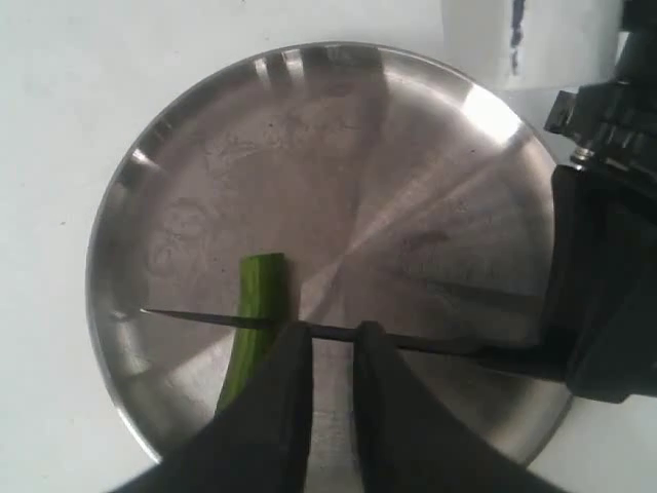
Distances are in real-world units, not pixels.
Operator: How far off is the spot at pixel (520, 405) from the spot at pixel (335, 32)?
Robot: 24.6cm
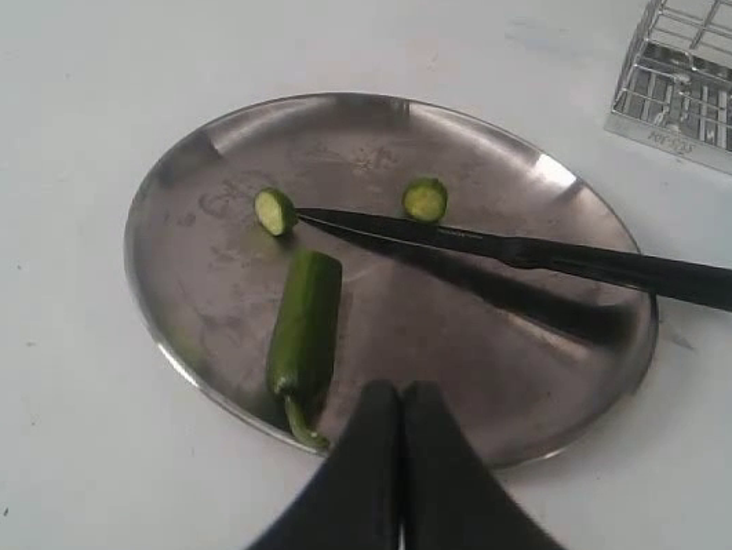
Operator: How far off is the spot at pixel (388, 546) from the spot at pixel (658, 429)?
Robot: 25.6cm
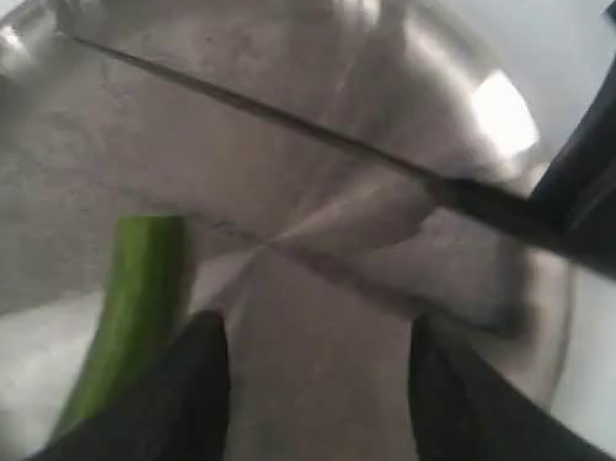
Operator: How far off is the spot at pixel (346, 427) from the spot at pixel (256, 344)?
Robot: 4.6cm
